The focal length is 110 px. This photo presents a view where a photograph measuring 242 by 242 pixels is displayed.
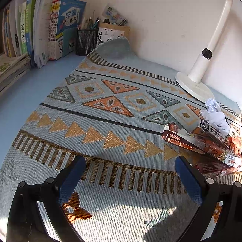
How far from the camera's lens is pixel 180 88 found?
284 mm

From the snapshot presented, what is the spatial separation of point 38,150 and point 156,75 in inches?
12.75

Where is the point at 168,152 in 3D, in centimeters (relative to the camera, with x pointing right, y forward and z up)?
(6.7, 14.5, -4.3)

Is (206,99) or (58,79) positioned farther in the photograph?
(206,99)

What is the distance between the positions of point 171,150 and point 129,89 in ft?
0.47

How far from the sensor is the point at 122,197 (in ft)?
0.33

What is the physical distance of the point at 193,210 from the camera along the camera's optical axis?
0.293 feet

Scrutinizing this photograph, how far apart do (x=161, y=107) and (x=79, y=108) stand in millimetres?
144

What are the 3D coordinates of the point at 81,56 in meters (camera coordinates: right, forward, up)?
(-0.135, 0.325, 0.216)

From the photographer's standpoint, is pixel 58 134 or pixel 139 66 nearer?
pixel 58 134

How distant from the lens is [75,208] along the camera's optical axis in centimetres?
8.3

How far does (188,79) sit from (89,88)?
0.31m

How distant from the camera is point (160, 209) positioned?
93mm

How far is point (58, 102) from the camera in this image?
170 millimetres

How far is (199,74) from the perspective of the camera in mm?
291

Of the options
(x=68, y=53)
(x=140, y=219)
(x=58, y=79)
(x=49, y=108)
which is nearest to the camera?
(x=140, y=219)

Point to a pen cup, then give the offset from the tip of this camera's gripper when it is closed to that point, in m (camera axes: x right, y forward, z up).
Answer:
(86, 41), offset (-0.132, 0.175, 0.304)

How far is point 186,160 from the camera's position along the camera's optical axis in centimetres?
8.7
